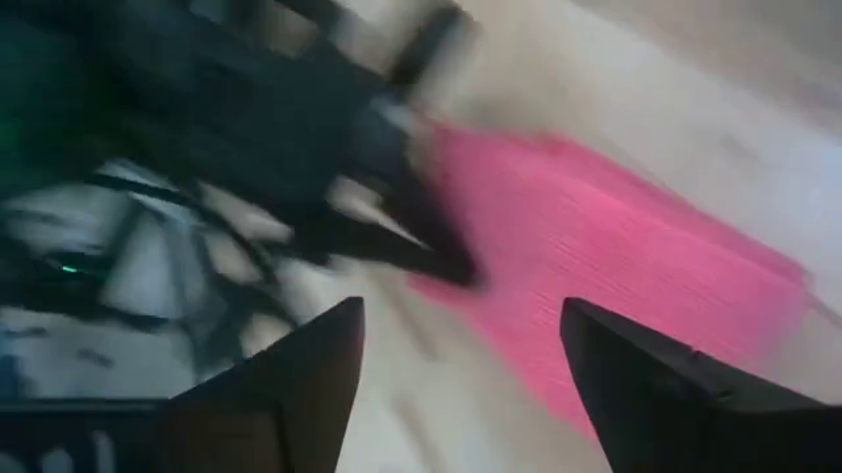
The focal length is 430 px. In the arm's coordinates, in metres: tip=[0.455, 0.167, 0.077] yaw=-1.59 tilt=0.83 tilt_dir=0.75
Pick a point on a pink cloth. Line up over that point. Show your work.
Pink cloth: pixel (619, 277)
Spot straight below the gripper: (572, 316)
Error right in the image ≈ 0.020 m
Error up in the image ≈ 0.015 m
Image right, in the arm's axes = (cos(yaw), sin(yaw)) = (cos(-1.59), sin(-1.59)) = (-0.019, -1.000)
Image up, in the arm's axes = (-sin(yaw), cos(yaw)) = (1.000, -0.019)
Move = error right × image right + error up × image up = 0.020 × (-0.019, -1.000) + 0.015 × (1.000, -0.019) = (0.015, -0.020) m
Target = tip + move = (0.455, 0.167) + (0.015, -0.020) = (0.470, 0.147) m
Length of the move = √(0.015² + (-0.020)²) = 0.025 m
Lined up already (within 0.02 m)? 0.025 ≥ 0.02, so no
